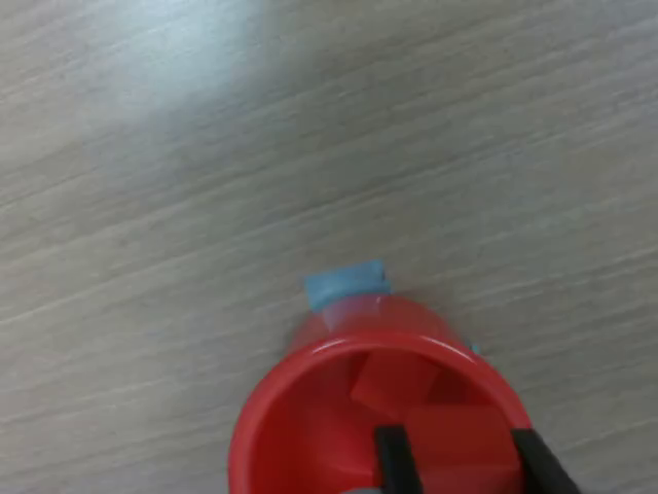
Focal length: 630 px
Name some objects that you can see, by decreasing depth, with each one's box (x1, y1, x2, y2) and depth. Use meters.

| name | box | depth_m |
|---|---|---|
| blue tape | [304, 260, 392, 312] | 0.261 |
| red cup | [228, 294, 532, 494] | 0.245 |

